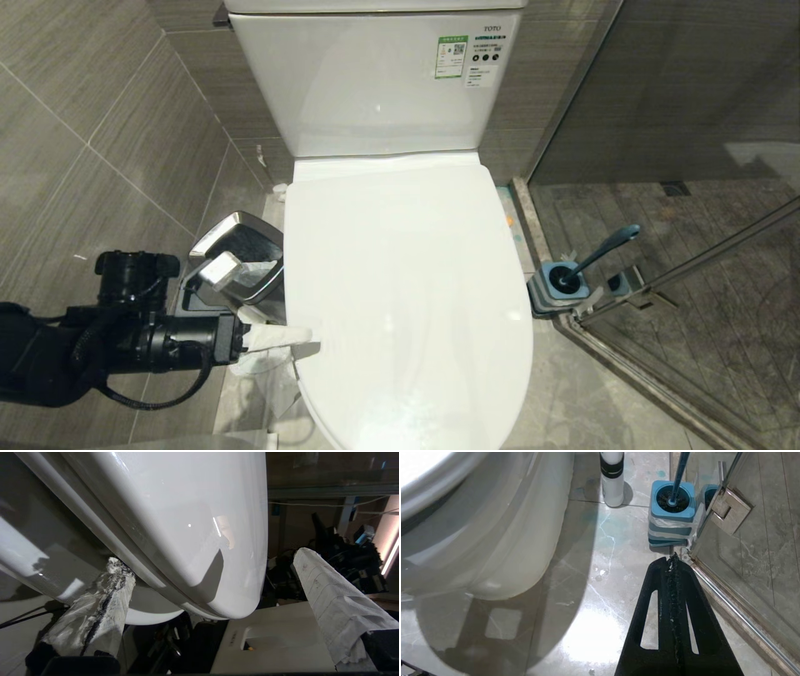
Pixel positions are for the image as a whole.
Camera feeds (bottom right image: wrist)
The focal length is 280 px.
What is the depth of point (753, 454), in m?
0.390
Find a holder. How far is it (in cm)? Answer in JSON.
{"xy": [671, 512], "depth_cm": 63.8}
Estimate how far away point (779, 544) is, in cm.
47.3
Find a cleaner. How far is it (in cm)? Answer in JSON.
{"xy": [612, 468], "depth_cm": 66.3}
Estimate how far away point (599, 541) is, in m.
0.779
